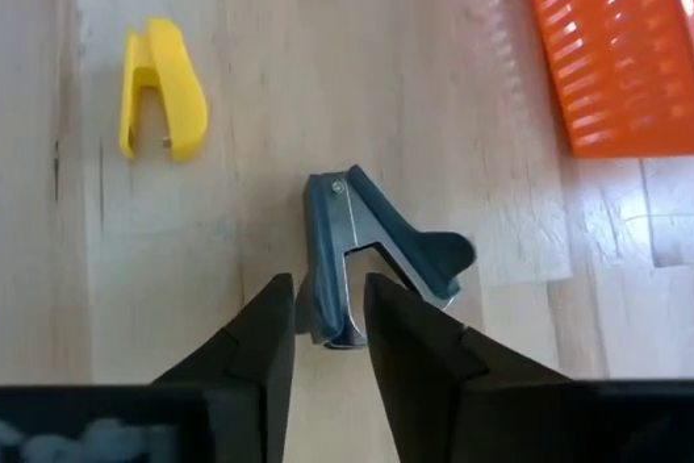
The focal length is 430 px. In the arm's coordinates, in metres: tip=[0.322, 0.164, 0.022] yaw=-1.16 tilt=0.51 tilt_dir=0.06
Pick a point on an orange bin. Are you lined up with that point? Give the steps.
Orange bin: pixel (631, 40)
Where the gripper would land: (332, 297)
Error right in the picture ~ 0.100 m
Error up in the picture ~ 0.082 m
Picture right, in the arm's axes = (cos(yaw), sin(yaw)) = (cos(-1.16), sin(-1.16)) = (0.399, -0.917)
Picture up, in the arm's axes = (-sin(yaw), cos(yaw)) = (0.917, 0.399)
Move = error right * picture right + error up * picture up = 0.100 * (0.399, -0.917) + 0.082 * (0.917, 0.399) = (0.115, -0.059) m
New position = tip + move = (0.322, 0.164) + (0.115, -0.059) = (0.437, 0.105) m
Length of the move = sqrt(0.115**2 + (-0.059)**2) = 0.129 m
Lined up (within 0.02 m)? 0.129 >= 0.02, so no
